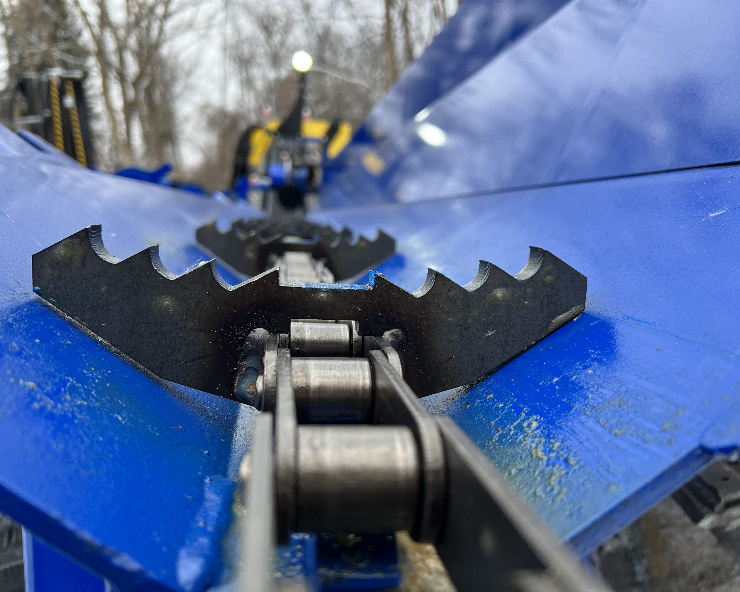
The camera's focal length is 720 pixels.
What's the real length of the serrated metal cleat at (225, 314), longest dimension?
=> It comes to about 21.5 cm.
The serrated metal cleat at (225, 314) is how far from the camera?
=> About 28.6 cm.
